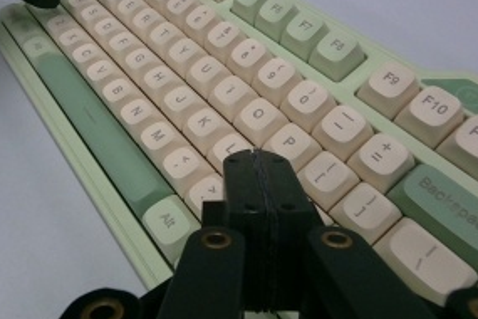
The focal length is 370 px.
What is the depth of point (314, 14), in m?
0.17
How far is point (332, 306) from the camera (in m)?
0.06
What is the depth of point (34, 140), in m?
0.21
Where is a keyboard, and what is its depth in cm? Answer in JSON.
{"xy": [183, 67], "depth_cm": 17.9}
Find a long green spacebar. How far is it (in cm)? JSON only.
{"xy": [136, 177], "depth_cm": 15.2}
